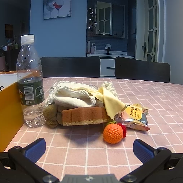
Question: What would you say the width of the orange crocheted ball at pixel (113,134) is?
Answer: Somewhere near 4.1 cm.

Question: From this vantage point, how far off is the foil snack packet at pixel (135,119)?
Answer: It's 32.6 cm away.

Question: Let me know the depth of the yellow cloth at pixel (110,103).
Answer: Approximately 29.1 cm.

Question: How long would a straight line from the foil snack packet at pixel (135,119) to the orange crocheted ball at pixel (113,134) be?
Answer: Straight line: 9.6 cm.

